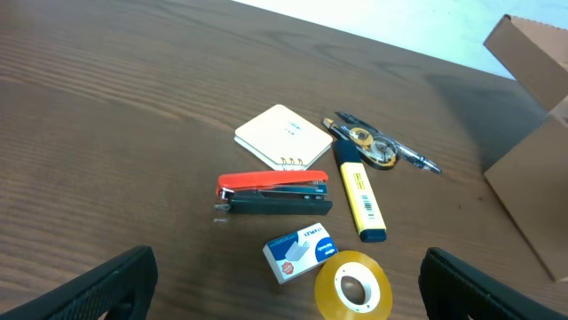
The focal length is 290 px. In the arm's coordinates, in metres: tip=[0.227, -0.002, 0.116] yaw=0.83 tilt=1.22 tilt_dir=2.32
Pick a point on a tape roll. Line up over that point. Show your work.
Tape roll: at (350, 263)
Where the gripper would land: below the image
Gap right in the image ≈ 0.077 m
Gap up in the image ≈ 0.053 m
Image right, in the arm's axes = (cos(yaw), sin(yaw)) = (cos(0.83), sin(0.83)) = (0.675, 0.738)
Image up, in the arm's axes = (-sin(yaw), cos(yaw)) = (-0.738, 0.675)
Move = gap right × image right + gap up × image up = 0.077 × (0.675, 0.738) + 0.053 × (-0.738, 0.675) = (0.013, 0.093) m
New position = tip + move = (0.227, -0.002) + (0.013, 0.093) = (0.240, 0.091) m
Distance to move = √(0.013² + 0.093²) = 0.094 m
Lined up to begin with (within 0.02 m)? 0.094 ≥ 0.02, so no
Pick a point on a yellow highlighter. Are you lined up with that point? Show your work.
Yellow highlighter: at (371, 228)
Where the gripper would land: below the image
Gap right in the image ≈ 0.105 m
Gap up in the image ≈ 0.090 m
Image right, in the arm's axes = (cos(yaw), sin(yaw)) = (cos(0.83), sin(0.83)) = (0.675, 0.738)
Image up, in the arm's axes = (-sin(yaw), cos(yaw)) = (-0.738, 0.675)
Move = gap right × image right + gap up × image up = 0.105 × (0.675, 0.738) + 0.090 × (-0.738, 0.675) = (0.004, 0.138) m
New position = tip + move = (0.227, -0.002) + (0.004, 0.138) = (0.231, 0.136) m
Distance to move = √(0.004² + 0.138²) = 0.138 m
Lined up (within 0.02 m)? 0.138 ≥ 0.02, so no
